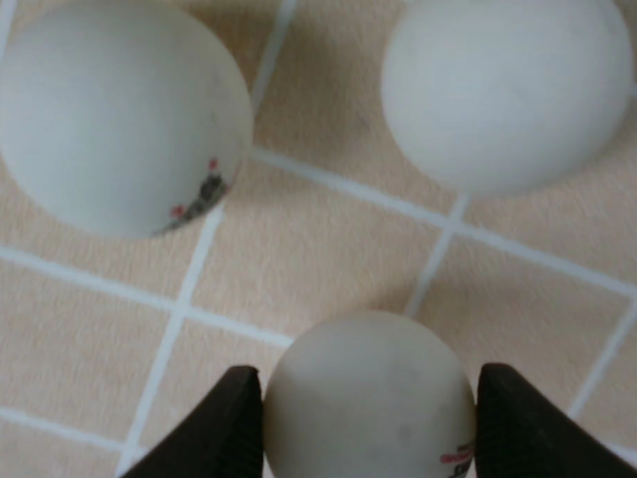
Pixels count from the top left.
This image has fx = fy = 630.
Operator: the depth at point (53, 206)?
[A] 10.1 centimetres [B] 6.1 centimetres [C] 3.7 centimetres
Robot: A
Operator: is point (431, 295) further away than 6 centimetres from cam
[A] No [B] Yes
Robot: B
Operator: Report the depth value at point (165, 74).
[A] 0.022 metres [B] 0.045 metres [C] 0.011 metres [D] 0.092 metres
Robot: D
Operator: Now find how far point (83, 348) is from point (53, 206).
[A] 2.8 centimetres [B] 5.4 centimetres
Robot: B
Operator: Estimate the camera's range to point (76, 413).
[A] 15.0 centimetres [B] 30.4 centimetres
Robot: A
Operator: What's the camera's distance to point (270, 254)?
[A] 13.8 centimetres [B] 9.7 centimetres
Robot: A
